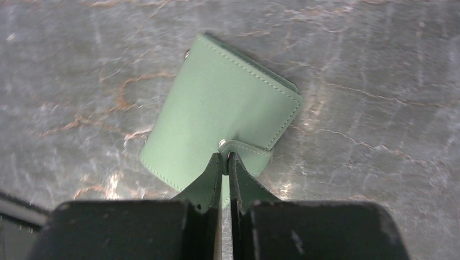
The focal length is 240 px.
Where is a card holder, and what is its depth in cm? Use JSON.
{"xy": [232, 105], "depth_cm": 15.1}
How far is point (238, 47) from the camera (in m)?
0.15
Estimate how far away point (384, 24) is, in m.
0.13
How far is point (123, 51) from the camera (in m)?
0.17
